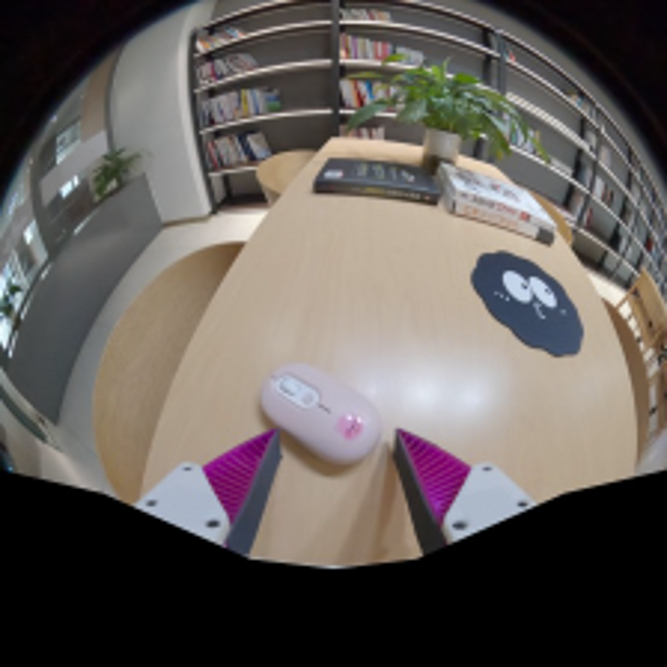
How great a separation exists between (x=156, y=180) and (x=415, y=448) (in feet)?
8.597

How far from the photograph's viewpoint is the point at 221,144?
1553 millimetres

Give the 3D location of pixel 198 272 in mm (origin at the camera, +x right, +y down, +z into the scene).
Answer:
(-244, -108, 413)

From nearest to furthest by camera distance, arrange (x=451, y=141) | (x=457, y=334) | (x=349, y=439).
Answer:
1. (x=349, y=439)
2. (x=457, y=334)
3. (x=451, y=141)

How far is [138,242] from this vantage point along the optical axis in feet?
5.682

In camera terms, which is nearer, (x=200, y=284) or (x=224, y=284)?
(x=224, y=284)

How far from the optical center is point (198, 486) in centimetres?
8.2

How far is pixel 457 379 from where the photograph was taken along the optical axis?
9.08 inches

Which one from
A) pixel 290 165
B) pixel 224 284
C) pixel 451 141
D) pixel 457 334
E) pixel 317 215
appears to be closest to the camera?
pixel 457 334

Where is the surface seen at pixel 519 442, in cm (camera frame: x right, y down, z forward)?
(18.0, 10.6, 18.7)

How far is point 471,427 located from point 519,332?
0.483 feet

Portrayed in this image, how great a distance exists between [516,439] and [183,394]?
33.2 centimetres

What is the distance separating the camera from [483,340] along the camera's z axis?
256 mm

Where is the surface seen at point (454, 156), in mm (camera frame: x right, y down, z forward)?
(320, -470, 517)

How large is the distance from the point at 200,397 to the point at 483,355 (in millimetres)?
292

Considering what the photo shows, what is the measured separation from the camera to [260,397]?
0.204m

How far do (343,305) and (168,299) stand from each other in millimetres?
312

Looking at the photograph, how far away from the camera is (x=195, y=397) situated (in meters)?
0.222

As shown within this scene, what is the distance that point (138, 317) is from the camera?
33.1cm

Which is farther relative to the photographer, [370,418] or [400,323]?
[400,323]

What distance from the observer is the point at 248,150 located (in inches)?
63.36

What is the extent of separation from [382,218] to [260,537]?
1.492 feet

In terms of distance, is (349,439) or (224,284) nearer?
(349,439)
